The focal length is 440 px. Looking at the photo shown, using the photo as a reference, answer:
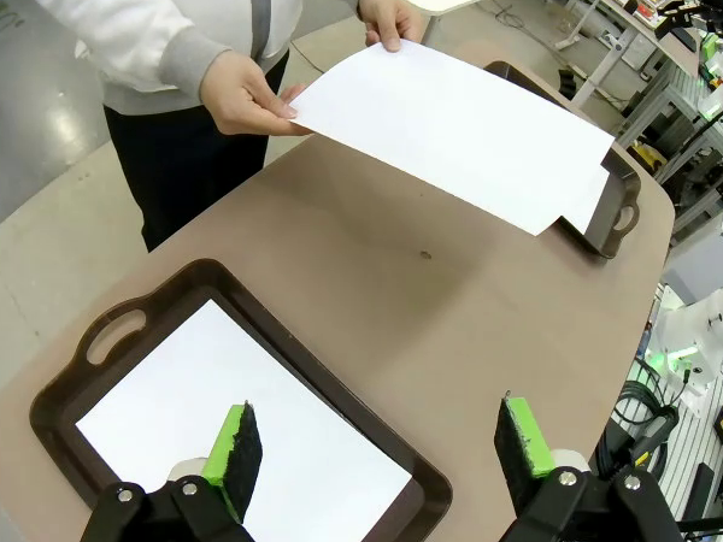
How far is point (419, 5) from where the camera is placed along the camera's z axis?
2.944 feet

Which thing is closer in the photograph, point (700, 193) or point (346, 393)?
point (346, 393)

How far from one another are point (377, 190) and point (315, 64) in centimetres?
174.4

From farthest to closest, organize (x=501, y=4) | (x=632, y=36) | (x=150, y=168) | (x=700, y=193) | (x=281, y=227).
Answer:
1. (x=501, y=4)
2. (x=700, y=193)
3. (x=632, y=36)
4. (x=150, y=168)
5. (x=281, y=227)

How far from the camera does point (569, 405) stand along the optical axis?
52.4 centimetres

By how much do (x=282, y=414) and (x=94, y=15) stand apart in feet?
1.58

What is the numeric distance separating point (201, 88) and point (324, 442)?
1.249ft

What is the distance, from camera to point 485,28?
2.57 m

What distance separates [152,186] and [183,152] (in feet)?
0.34

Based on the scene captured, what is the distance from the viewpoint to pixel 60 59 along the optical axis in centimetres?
171.4

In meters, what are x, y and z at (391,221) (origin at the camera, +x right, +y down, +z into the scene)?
(0.040, -0.067, 0.582)

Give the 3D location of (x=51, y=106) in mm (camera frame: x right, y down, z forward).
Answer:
(-1459, -779, 1572)

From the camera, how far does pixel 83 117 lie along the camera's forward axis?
1583mm

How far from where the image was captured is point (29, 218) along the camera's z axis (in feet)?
4.37

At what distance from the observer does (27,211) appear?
133.9cm

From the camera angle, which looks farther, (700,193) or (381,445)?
(700,193)

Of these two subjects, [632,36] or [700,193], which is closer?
[632,36]

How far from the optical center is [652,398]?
72.6cm

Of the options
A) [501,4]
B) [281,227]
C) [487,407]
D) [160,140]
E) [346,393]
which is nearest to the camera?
[346,393]

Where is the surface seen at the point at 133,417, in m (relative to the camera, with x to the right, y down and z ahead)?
(-0.239, 0.152, 0.393)

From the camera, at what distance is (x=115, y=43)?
36.9cm

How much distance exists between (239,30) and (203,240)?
0.28 meters

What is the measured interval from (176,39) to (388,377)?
1.439 ft
